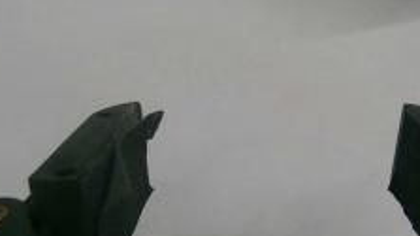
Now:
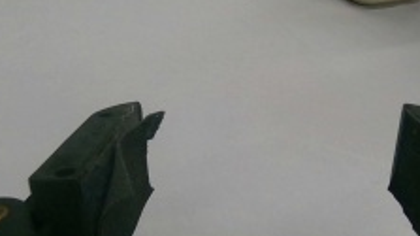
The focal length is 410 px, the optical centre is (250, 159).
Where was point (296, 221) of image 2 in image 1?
[288, 220]
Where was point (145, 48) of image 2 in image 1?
[128, 32]
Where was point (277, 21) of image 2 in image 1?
out of view
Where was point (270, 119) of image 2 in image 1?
[261, 108]
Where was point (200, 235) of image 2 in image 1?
out of view
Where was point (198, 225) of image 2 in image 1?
[183, 227]
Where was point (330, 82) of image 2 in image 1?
[325, 65]
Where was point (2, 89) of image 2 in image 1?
out of view
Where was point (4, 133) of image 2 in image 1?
out of view
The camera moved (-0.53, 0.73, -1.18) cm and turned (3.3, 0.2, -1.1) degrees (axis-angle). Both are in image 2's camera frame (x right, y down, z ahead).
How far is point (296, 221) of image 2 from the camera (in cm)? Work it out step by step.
Same point in image 1: (288, 220)
Lens distortion: small
Corrected for the turn = (288, 220) rotated by (-3.3, -0.2, 1.1) degrees = (286, 245)
Shift in y = 245 - 221 = 24 px
Pixels from centre = 245 - 159 = 86 px
Depth = (focal length * move down - pixels from centre * move ahead) / shift = (410 * 0.73 - 86 * (-1.18)) / 24 = (299.3 - (-101.48)) / 24 = 400.78 / 24 = 16.7 cm
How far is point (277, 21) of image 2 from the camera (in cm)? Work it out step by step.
Same point in image 1: out of view, so can't triangulate
Depth by eye: about 28.0 cm
